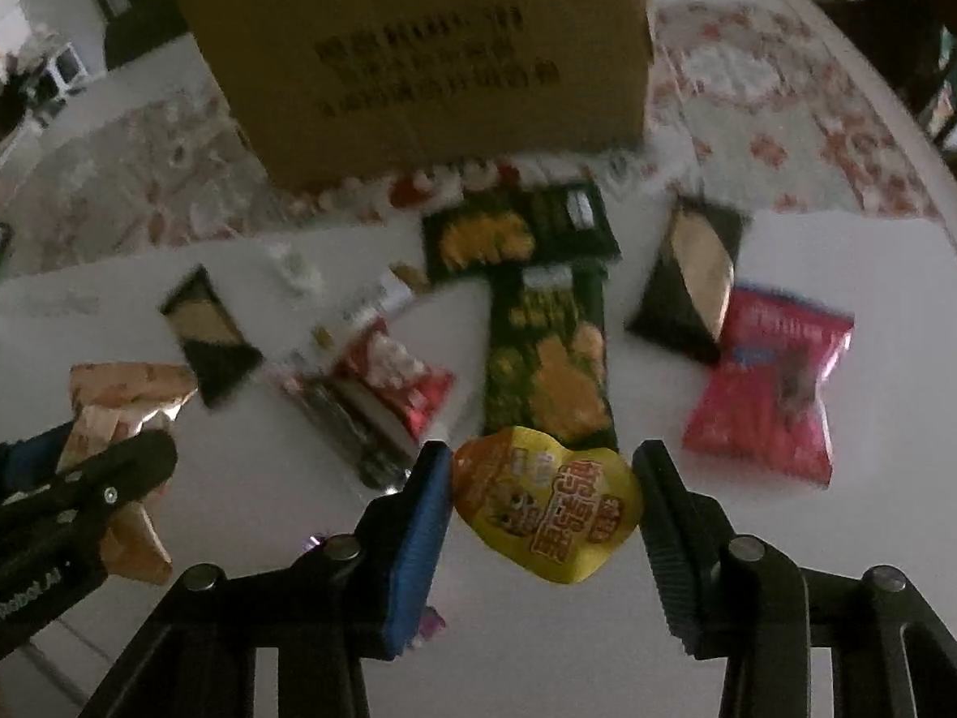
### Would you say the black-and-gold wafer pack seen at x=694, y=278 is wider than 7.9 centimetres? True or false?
false

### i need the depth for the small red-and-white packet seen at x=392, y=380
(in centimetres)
18.3 centimetres

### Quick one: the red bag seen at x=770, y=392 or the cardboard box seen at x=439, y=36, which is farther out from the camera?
the cardboard box

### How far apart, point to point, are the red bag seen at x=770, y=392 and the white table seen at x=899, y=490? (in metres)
0.072 metres

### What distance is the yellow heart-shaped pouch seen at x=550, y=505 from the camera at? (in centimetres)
10.3 centimetres

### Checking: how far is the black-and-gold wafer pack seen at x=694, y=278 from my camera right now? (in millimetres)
200 millimetres

